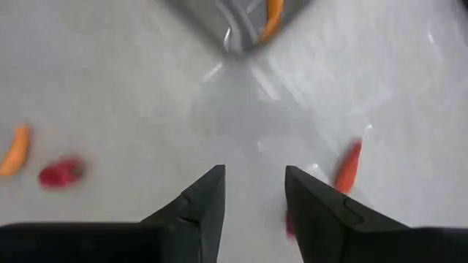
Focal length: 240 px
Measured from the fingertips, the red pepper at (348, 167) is 0.158 m away.
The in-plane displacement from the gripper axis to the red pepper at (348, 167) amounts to 0.100 m to the right and 0.057 m down.
